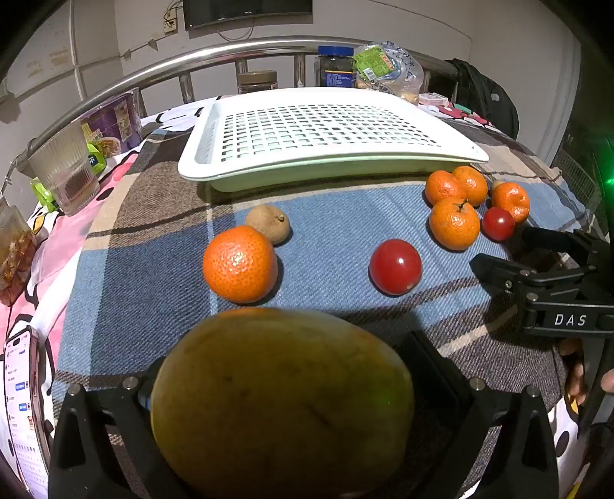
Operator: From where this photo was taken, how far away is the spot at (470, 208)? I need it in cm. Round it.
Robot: Roughly 13 centimeters.
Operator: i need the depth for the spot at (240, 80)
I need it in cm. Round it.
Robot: About 31 centimeters from the camera.
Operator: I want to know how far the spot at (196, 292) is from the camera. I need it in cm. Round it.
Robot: Depth: 13 centimeters.
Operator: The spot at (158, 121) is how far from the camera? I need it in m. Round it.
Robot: Somewhere near 0.36 meters.
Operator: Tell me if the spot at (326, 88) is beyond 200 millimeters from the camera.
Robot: Yes.
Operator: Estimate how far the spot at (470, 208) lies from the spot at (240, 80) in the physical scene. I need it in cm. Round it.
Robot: My estimate is 41 centimeters.
